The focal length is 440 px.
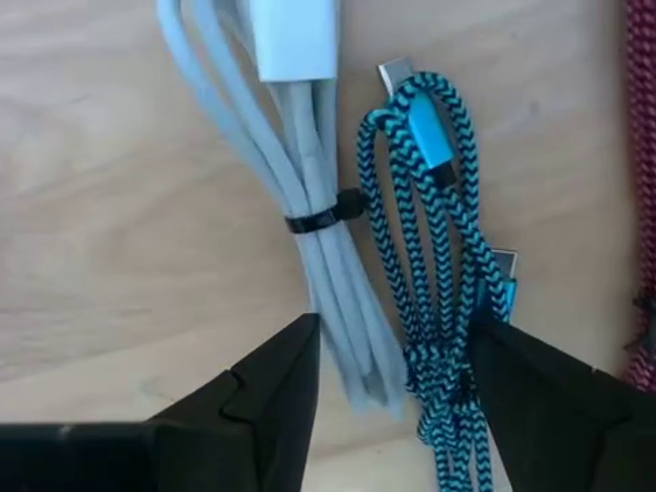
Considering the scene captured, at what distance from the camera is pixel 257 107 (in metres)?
0.10

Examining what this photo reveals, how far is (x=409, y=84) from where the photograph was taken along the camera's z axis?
90mm

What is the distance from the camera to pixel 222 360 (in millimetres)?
125

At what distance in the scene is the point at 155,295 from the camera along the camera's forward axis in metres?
0.12

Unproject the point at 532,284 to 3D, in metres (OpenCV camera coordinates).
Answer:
(0.049, 0.009, 0.104)

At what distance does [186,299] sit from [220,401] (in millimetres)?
61

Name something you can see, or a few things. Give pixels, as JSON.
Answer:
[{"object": "grey bundled cable", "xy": [317, 238]}, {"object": "teal braided USB cable", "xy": [438, 260]}]

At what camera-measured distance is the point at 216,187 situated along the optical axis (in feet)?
0.36

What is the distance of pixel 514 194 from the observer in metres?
0.10

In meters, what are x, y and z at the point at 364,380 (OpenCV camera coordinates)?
(0.010, 0.036, 0.116)

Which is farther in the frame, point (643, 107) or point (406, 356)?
point (406, 356)

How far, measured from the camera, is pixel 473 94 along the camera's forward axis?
0.306 ft

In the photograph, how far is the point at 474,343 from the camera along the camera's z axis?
3.92 inches

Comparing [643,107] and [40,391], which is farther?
[40,391]

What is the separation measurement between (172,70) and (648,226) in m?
0.11

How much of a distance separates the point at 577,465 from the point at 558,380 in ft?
0.04

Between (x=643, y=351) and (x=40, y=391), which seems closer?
(x=643, y=351)

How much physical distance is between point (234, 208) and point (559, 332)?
0.09 m
